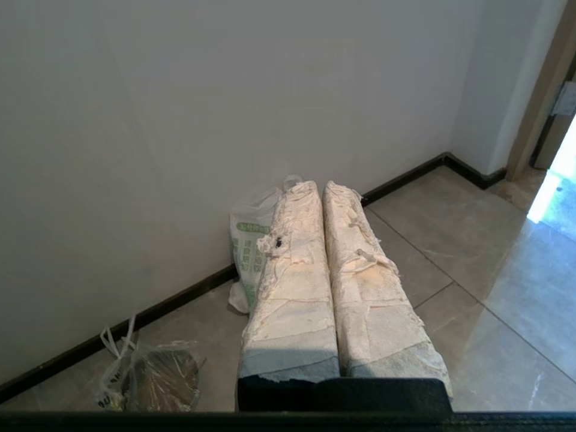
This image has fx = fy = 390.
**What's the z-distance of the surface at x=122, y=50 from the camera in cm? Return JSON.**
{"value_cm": 63.6}

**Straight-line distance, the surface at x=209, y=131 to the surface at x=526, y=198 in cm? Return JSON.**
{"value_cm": 102.7}

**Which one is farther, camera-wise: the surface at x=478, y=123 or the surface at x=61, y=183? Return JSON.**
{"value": "surface at x=478, y=123"}

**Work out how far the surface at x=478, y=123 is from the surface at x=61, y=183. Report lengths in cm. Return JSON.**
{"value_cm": 115.4}

